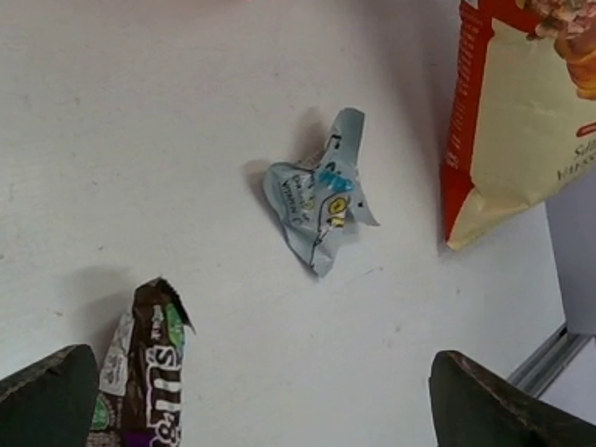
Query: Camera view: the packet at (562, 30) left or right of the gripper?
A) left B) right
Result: B
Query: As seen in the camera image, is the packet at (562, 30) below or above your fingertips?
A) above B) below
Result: A
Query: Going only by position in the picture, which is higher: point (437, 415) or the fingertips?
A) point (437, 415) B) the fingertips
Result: B
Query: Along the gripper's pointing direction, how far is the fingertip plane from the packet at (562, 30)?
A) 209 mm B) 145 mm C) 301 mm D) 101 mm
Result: C
